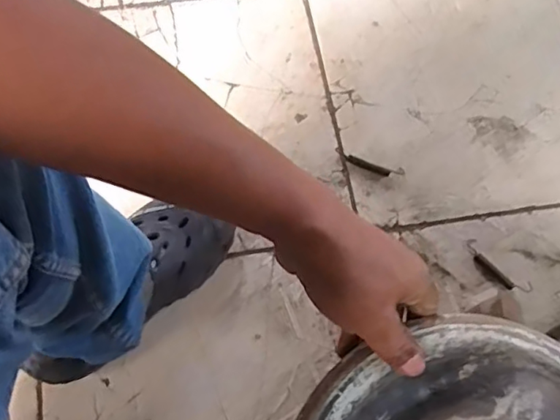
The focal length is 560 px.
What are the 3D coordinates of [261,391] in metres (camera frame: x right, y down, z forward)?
(-0.022, 0.211, 0.654)

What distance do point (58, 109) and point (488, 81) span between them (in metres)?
0.71

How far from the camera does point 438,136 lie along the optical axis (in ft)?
2.55

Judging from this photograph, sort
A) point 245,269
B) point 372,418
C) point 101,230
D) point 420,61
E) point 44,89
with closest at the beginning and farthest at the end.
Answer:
point 44,89
point 372,418
point 101,230
point 245,269
point 420,61

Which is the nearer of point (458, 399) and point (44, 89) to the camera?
point (44, 89)

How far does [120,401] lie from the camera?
2.101 feet

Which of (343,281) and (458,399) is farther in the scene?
(458,399)

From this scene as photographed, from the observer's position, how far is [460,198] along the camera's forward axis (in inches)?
29.36

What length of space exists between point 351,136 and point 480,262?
0.24 m

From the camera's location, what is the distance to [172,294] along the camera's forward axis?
662mm

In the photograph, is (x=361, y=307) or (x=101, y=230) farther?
(x=101, y=230)

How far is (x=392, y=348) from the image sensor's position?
33.5cm

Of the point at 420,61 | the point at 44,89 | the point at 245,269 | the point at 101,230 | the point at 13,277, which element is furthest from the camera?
the point at 420,61

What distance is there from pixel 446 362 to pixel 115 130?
10.46 inches

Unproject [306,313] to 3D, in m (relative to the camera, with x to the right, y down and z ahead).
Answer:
(0.033, 0.127, 0.691)

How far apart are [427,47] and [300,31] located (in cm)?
18.7

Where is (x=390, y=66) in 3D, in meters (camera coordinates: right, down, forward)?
(0.158, -0.203, 0.801)

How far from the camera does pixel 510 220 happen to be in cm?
73.7

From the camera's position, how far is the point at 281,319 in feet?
2.24

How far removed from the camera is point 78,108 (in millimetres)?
234

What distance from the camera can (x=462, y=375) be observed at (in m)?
0.39

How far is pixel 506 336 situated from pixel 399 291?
108mm

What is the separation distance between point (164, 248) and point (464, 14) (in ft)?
1.87
